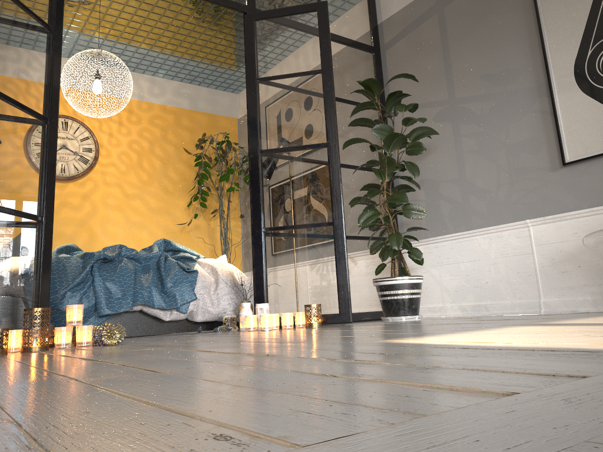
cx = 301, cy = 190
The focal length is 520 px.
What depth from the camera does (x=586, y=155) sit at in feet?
10.2

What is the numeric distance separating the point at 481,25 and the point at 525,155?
1068 millimetres

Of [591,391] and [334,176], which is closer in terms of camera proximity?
[591,391]

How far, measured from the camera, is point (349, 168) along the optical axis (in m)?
4.21

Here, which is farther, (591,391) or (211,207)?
(211,207)

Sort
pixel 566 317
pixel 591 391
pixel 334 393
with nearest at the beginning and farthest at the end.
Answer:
pixel 591 391
pixel 334 393
pixel 566 317

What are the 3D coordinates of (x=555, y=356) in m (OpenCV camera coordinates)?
(0.46, 0.31, 0.95)

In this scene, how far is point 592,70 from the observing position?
314 centimetres

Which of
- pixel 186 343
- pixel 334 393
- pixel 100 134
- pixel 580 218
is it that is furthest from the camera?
pixel 100 134

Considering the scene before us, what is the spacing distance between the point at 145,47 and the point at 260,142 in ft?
8.78

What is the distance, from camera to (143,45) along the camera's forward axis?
5588 mm

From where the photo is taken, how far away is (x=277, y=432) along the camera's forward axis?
0.48 meters

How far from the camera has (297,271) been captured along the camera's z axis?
3460 mm

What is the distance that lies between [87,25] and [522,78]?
4.05 meters

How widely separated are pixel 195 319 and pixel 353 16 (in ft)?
9.54

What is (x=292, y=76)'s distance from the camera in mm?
3759

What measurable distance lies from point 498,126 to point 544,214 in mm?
709

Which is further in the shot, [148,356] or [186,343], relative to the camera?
[186,343]

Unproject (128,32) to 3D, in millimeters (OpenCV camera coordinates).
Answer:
(-1767, -1614, 5309)

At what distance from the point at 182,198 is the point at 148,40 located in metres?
1.82

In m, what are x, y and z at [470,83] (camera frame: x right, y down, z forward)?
(1.26, -0.80, 3.89)

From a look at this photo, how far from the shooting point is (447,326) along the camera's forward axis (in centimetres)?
237

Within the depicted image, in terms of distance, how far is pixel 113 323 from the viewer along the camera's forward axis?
11.1 feet
